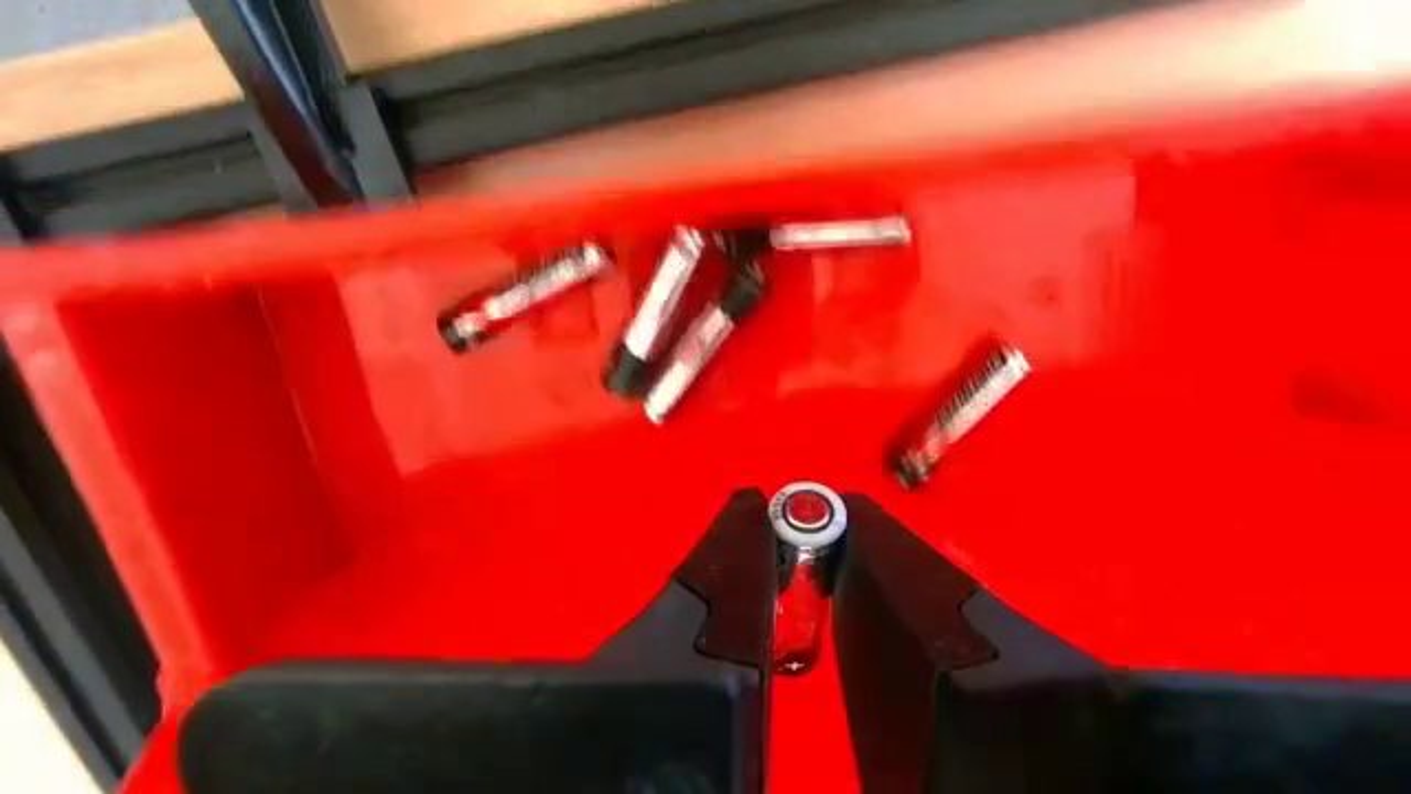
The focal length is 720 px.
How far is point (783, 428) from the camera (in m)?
0.176
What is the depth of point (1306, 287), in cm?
16.6
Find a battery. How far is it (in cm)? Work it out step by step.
Position in the image: (477, 318)
Edge pixels: (443, 339), (598, 246)
Span in the image = √((598 - 443)² + (339 - 246)²) = 181 px
True span ≈ 4.2 cm
Depth = focal length × true span / span in the image = 720 × 4.2 / 181 = 16.7 cm
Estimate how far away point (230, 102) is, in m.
0.145
